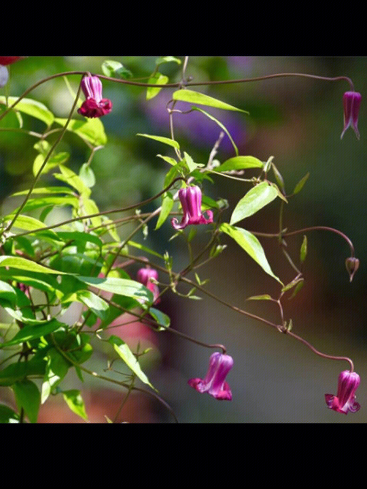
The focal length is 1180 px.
What would the green leaf at (120, 287) measure tip to tip? (Unit: cm) Format: JSON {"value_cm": 4.3}
Can u tell how long the nodding flower bell at (351, 111) is
(Unit: cm) Format: JSON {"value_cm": 2.5}
I want to know how far the nodding flower bell at (351, 111) is from the camera. (Unit: cm) Format: JSON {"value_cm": 64.9}
Quick one: depth of the sunlit leaf at (202, 100)? (Unit: cm) Format: JSON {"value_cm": 64.0}
Can you estimate how long the sunlit leaf at (202, 100) is? (Unit: cm) Format: JSON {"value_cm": 4.1}
